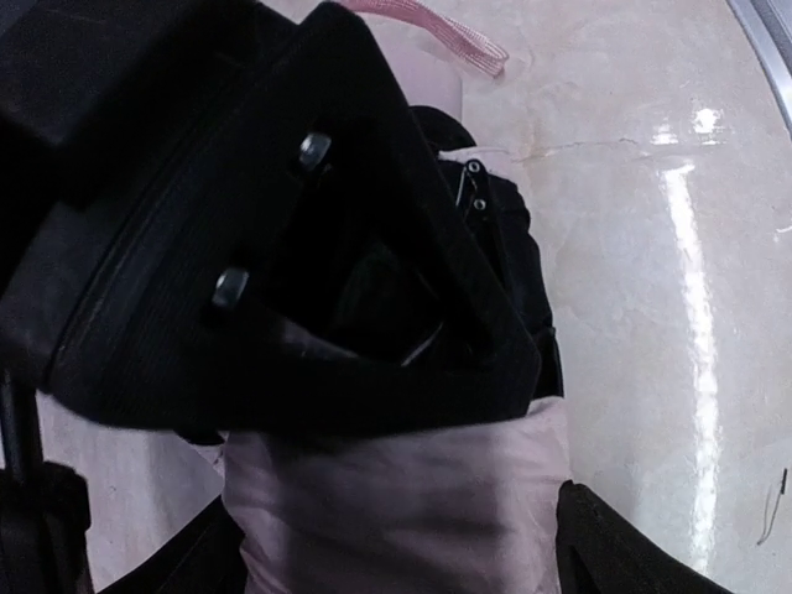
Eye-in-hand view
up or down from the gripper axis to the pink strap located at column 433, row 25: up
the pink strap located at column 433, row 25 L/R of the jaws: right
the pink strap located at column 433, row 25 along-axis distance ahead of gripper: 0.107 m
